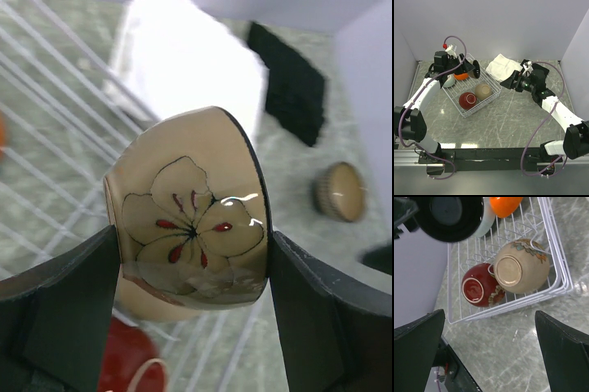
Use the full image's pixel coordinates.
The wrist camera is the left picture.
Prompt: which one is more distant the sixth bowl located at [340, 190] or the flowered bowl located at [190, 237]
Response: The sixth bowl.

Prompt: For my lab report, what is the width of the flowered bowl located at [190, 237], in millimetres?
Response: I'd estimate 69mm.

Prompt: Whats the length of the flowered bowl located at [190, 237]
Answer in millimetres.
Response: It's about 96mm long.

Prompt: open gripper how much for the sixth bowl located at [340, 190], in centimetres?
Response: I'd estimate 9.7cm.

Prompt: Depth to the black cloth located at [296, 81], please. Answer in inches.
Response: It's roughly 22.6in from the lens.

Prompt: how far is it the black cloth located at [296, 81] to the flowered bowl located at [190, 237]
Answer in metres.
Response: It comes to 0.526m.

